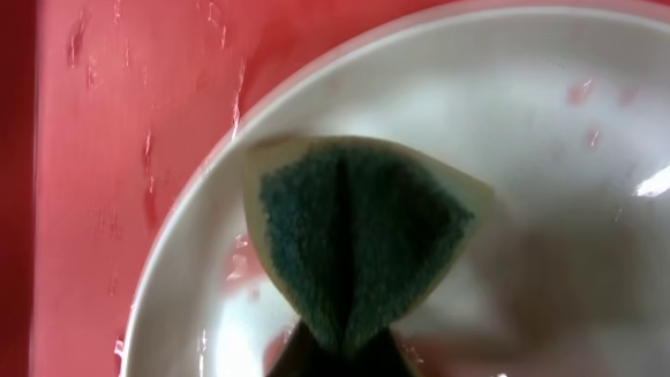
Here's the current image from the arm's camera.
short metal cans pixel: not in the image
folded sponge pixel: column 355, row 235
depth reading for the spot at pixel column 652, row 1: 9.2 cm
